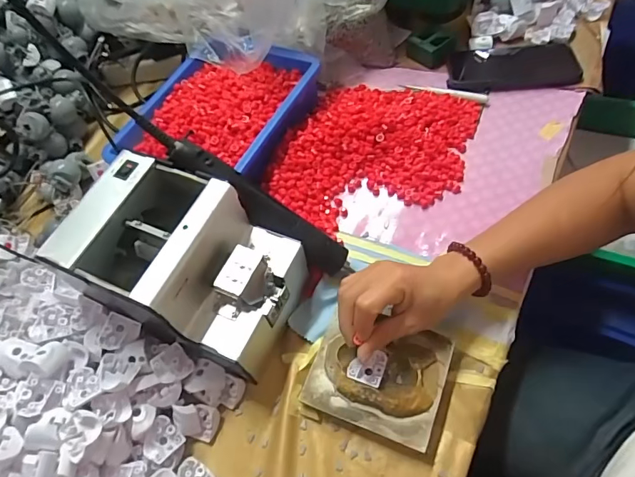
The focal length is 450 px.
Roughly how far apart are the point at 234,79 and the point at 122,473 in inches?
17.83

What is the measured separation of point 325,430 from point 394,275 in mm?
157

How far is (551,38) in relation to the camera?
66.0 cm

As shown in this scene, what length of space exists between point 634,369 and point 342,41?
544mm

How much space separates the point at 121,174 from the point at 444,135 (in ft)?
1.25

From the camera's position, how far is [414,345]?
0.41 m

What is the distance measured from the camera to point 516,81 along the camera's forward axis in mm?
626

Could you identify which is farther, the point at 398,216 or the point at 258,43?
the point at 258,43

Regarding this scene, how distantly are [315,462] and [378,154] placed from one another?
1.156 feet

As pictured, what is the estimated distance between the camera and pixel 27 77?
2.105 ft

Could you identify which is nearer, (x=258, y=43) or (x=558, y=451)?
(x=558, y=451)

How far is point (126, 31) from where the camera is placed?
0.63 m

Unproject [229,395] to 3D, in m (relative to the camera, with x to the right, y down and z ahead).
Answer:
(-0.084, 0.149, 0.426)

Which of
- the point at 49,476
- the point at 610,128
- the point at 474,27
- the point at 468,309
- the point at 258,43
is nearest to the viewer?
the point at 49,476

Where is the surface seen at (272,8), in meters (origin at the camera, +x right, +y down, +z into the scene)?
(-0.060, -0.305, 0.598)

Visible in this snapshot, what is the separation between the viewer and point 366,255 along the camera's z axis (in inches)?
19.49

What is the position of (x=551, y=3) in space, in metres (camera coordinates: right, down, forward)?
(0.358, -0.358, 0.686)

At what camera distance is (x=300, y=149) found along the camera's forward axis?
1.800 feet

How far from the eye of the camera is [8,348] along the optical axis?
39.9 centimetres

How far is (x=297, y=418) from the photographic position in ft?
1.36

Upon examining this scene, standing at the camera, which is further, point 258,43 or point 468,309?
point 258,43

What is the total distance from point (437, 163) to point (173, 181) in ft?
1.01

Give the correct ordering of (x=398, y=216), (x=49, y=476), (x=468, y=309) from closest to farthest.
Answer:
(x=49, y=476), (x=468, y=309), (x=398, y=216)
